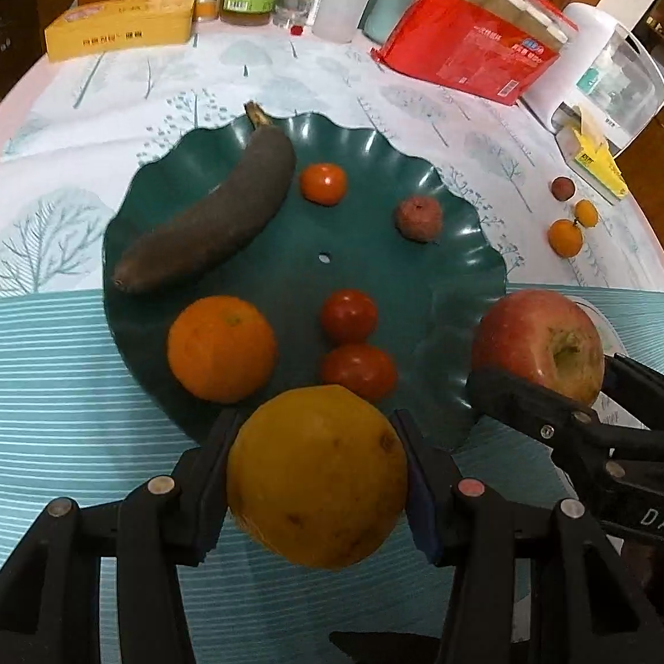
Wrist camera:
> How far is the small orange fruit at (221,342) from where the picture was taken in centimetres? Round it. Use a full sentence.
The small orange fruit at (221,342) appears at a camera distance of 13 cm.
> Could you tell me the width of the small orange fruit at (221,342) in centimetres? Round it. Use a full sentence.
For the small orange fruit at (221,342), the width is 4 cm.
> How far does the camera sit from the dark green scalloped plate at (430,293) in centimetres? Round it. Use a full sentence.
The camera sees the dark green scalloped plate at (430,293) at a depth of 22 cm.
